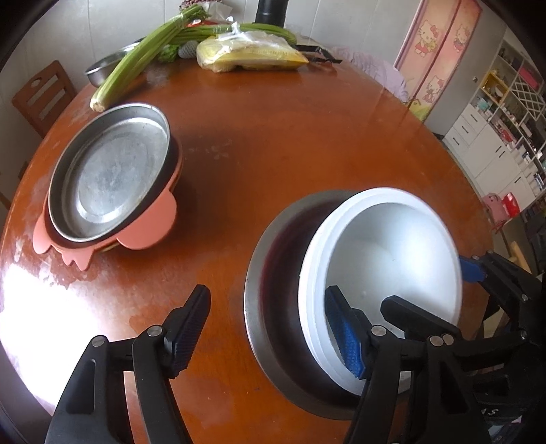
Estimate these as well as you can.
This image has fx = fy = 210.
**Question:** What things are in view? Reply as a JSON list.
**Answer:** ["white bowl", "dark grey round dish", "metal bowl", "pinkish-orange holder", "long green vegetable", "yellow and white package", "wooden table", "chair", "black gripper"]

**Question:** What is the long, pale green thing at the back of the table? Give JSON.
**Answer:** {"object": "vegetable, like a leek or large green onion"}

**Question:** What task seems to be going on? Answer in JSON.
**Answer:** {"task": "moving a white bowl into or out of a dark grey round dish"}

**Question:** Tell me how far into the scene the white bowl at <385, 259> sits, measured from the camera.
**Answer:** It's 13.2 cm away.

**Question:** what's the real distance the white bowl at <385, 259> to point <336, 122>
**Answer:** Estimated: 22.1 cm.

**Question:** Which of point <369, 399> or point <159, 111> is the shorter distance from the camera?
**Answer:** Closer: point <369, 399>

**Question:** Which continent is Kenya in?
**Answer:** Kenya is in Africa.

